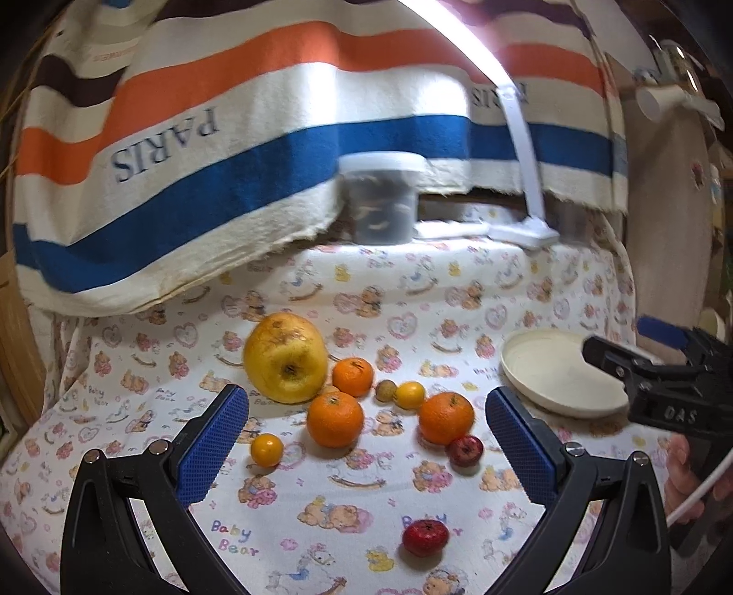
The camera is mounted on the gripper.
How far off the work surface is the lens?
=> around 186 mm
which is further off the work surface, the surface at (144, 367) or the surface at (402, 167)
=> the surface at (402, 167)
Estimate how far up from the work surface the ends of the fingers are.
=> around 109 mm
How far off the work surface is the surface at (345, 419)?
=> around 32 mm
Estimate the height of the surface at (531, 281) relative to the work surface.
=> around 95 mm
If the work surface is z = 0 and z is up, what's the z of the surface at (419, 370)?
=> around 0 mm
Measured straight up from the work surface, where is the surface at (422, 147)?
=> around 271 mm
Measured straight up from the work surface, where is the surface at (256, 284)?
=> around 112 mm
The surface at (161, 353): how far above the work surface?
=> around 39 mm
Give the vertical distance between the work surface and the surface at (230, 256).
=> around 151 mm
